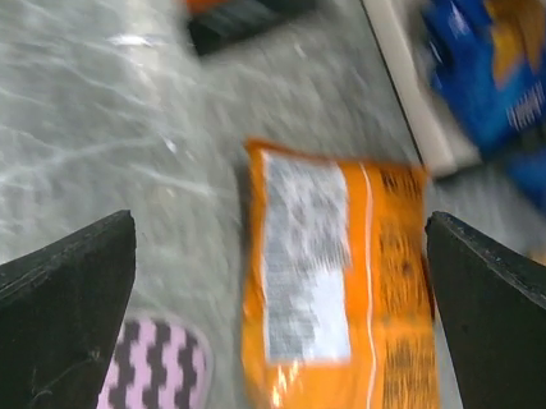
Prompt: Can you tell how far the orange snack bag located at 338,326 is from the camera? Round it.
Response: I'd say 35cm.

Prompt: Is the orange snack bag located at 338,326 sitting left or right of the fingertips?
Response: Pretty sure it's right.

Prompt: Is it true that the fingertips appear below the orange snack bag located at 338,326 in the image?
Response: No.

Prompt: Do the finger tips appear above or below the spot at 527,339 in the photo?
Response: In the photo, the finger tips are above the spot at 527,339.

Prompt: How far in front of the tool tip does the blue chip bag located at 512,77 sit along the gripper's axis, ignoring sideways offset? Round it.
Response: The blue chip bag located at 512,77 is 23cm ahead.

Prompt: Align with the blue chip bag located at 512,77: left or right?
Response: Hmm, right.

